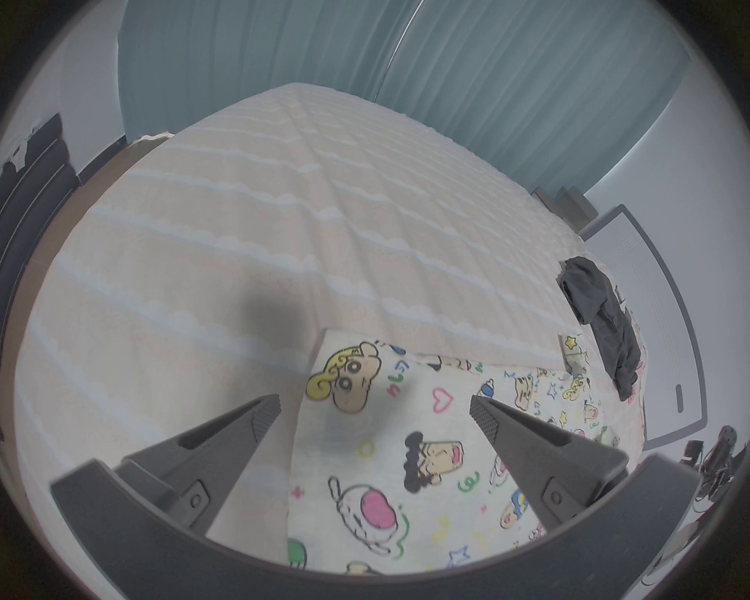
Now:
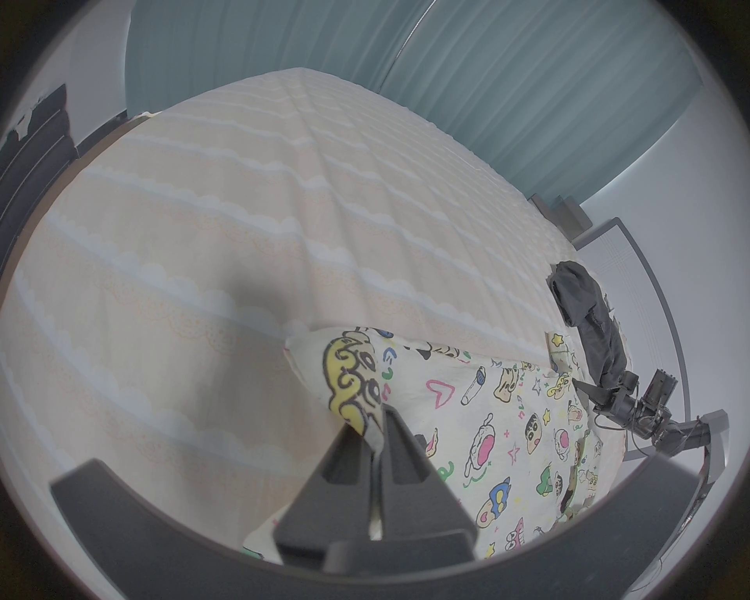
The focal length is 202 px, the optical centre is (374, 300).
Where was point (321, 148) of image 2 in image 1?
[328, 173]
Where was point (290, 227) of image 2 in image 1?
[311, 264]
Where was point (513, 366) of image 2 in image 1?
[527, 374]
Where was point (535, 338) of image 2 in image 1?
[549, 343]
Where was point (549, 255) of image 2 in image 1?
[558, 252]
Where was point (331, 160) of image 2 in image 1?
[340, 186]
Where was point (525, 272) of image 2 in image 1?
[536, 275]
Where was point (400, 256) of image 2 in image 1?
[417, 281]
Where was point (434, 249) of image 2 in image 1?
[448, 267]
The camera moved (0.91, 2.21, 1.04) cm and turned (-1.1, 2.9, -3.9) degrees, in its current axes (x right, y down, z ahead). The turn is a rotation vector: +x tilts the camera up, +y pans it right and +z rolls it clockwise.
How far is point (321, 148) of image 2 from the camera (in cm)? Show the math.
Match in image 1: (328, 173)
Lens distortion: too large to triangulate
Depth ≈ 22.6 cm
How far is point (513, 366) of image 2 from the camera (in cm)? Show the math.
Match in image 1: (527, 374)
Lens distortion: too large to triangulate
Depth ≈ 19.3 cm
